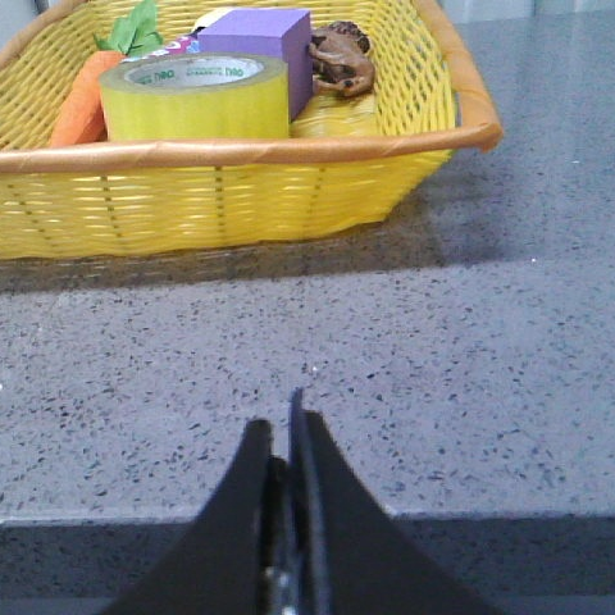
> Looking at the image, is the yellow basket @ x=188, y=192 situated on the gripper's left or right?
left
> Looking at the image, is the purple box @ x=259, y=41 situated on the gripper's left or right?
left
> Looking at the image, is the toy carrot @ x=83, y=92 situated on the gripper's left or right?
left
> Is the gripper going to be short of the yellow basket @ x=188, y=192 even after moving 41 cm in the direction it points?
no
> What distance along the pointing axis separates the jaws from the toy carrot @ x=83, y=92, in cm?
35.7 cm
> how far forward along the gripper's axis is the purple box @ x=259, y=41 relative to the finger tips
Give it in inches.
13.5 in
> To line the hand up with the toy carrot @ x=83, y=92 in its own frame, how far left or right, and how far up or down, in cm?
left 13.6 cm; up 4.7 cm
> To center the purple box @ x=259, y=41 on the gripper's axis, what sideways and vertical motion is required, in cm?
left 1.5 cm; up 7.9 cm
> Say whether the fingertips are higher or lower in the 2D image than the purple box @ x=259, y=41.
lower
